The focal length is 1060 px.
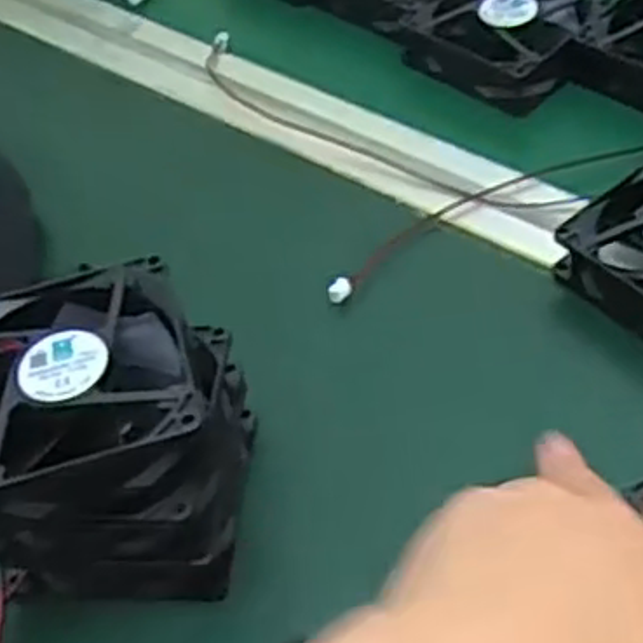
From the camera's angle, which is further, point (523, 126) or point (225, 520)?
point (523, 126)

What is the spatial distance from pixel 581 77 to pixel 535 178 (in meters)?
0.065

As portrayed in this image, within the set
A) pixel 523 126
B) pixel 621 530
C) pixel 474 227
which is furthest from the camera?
pixel 523 126

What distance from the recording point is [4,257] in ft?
1.510

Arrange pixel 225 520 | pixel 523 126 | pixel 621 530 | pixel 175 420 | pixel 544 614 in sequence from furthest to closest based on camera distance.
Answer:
pixel 523 126 > pixel 225 520 > pixel 175 420 > pixel 621 530 > pixel 544 614

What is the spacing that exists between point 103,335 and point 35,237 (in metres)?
0.148

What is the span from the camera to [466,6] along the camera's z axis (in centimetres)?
53.8

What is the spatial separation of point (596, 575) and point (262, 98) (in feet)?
1.178

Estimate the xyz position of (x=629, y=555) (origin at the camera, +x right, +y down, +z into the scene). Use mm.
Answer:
(75, 57, 252)

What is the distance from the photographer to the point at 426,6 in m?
0.543

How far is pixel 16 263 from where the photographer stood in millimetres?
462

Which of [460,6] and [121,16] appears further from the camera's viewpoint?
[121,16]

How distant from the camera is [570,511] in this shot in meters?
0.260

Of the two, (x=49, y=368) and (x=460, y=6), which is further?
(x=460, y=6)

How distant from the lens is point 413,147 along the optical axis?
1.638 ft

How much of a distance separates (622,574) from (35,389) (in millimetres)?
190

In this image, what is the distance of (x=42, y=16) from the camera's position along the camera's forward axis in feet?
2.018

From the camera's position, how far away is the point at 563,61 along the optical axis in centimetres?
50.0

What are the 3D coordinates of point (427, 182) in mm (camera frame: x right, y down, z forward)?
(48, -63, 480)

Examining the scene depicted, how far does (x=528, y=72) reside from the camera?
500 millimetres

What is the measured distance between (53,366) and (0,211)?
0.154 meters

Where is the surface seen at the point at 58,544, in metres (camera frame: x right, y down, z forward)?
(-0.085, 0.073, 0.347)

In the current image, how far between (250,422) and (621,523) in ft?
0.583
